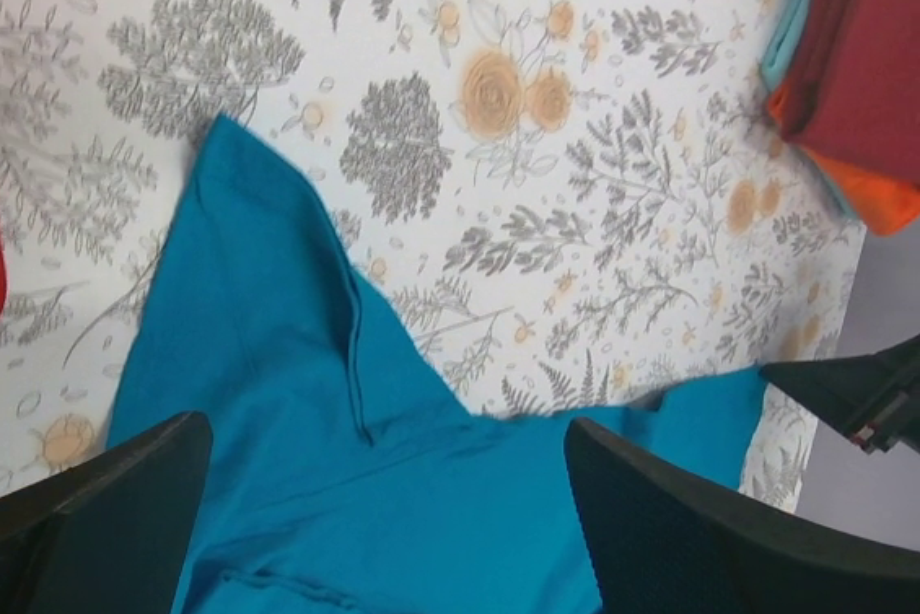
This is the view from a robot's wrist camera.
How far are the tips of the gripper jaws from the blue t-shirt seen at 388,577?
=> Roughly 21.8 centimetres.
